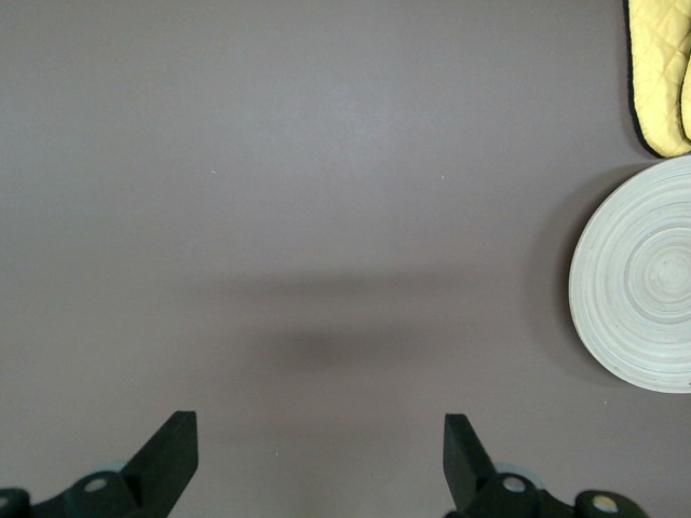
[request] What's the distance to the point at [509, 49] from the camera position?
[reply] The camera is 0.493 metres from the point at [509, 49].
[request] Point to a plate, then give the depth in metres.
[reply] [638, 275], 0.526 metres
[request] In this image, is the point at [144, 246] over 1 metre away from the camera?
[reply] No
